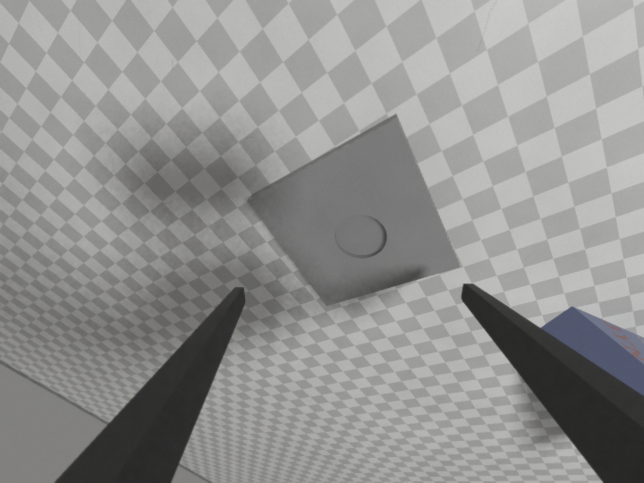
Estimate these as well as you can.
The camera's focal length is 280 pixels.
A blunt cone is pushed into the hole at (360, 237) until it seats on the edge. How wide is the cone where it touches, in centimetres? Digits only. 2.8
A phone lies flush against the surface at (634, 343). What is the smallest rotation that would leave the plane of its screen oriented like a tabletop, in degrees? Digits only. 90
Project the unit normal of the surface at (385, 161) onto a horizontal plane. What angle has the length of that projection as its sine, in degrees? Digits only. 0
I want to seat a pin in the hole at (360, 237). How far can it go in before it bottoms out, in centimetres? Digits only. 0.3
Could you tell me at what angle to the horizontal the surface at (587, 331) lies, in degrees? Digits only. 48
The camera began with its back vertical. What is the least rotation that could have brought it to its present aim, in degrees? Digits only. 54
